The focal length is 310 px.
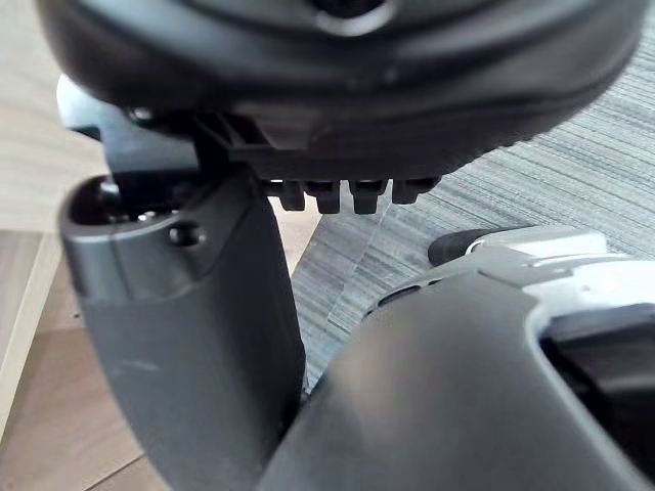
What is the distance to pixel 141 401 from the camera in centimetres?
5.4

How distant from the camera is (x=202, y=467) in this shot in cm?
6.2

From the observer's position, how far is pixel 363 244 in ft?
2.000

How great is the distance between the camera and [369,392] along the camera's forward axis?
0.068 metres

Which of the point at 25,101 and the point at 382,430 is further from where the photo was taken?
the point at 25,101

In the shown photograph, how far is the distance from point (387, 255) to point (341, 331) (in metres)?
0.184

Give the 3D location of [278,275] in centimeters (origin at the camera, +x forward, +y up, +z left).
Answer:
(6.8, -0.6, 1.2)

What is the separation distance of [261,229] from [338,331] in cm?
59.5

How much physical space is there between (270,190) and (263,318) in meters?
0.047

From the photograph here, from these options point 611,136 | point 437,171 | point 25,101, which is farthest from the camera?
point 611,136

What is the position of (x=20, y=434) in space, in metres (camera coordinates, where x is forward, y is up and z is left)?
(0.431, -0.268, 0.456)

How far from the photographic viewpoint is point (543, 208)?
1.648ft

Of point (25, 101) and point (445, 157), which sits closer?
point (445, 157)

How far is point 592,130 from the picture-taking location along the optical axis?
479 mm

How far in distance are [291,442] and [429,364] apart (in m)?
0.035

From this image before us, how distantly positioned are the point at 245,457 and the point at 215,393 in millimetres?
17

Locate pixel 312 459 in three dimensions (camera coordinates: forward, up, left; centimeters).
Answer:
(6.3, -4.3, 0.4)

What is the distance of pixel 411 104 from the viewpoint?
1.90 inches

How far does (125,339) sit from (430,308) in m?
0.071

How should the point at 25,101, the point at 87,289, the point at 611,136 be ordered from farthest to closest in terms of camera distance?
1. the point at 611,136
2. the point at 25,101
3. the point at 87,289

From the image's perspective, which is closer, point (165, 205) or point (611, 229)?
point (165, 205)

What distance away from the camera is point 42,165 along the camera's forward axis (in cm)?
23.3

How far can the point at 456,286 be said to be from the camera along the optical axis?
0.304 feet
